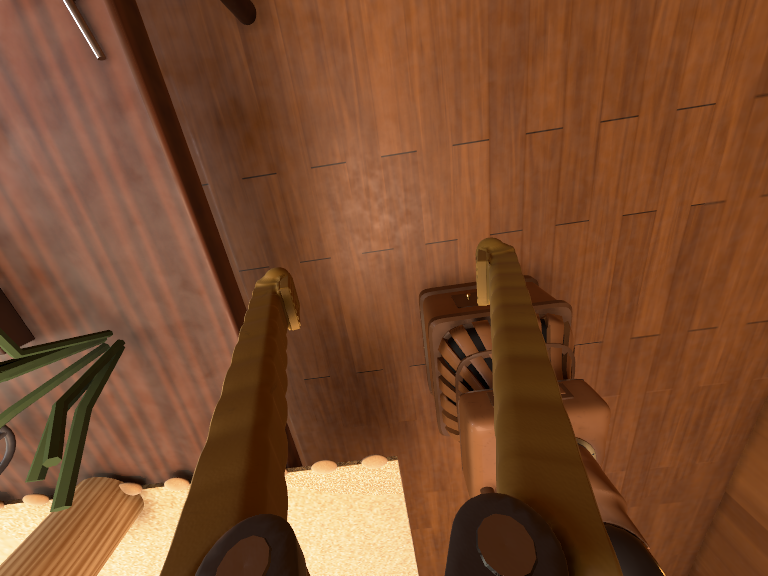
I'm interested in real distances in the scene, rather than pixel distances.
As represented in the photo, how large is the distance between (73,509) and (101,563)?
0.121 m

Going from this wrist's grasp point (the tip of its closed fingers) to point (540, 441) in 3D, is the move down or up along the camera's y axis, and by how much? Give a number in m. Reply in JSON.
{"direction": "down", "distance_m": 0.045}

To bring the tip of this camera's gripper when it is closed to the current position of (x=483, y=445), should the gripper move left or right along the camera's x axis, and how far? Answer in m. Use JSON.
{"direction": "right", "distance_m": 0.254}

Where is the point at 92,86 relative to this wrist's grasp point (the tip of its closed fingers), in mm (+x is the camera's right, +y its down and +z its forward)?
(-391, -261, 157)

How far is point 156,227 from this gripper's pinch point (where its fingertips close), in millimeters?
435

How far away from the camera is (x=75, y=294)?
19.77 inches

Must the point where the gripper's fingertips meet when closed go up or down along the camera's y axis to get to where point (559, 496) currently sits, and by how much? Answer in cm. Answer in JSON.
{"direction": "down", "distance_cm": 5.0}

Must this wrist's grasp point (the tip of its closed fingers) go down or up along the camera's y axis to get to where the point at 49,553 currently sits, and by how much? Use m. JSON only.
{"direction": "down", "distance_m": 0.490}

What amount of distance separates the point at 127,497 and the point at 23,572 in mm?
159

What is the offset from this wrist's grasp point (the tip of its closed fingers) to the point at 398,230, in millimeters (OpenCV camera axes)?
(62, -237, 1014)

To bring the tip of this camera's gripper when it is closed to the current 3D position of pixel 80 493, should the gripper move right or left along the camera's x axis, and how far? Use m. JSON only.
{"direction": "left", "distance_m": 0.646}

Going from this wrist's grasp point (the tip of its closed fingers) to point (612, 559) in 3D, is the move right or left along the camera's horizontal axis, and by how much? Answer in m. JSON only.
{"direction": "right", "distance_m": 0.037}

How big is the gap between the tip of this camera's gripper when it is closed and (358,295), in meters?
1.132

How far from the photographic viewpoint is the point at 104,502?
0.618m

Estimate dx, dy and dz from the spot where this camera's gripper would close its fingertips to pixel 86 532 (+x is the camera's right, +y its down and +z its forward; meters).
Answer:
(-0.585, 0.489, 0.339)

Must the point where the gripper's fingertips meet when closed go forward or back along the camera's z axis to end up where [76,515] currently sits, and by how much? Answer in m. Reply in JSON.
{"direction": "forward", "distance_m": 0.350}

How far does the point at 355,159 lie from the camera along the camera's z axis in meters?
1.141

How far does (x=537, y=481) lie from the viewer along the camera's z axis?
6.0 centimetres

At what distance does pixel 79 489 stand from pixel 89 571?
0.160 m

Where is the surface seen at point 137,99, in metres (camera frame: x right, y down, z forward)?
(-0.335, -0.256, 0.397)
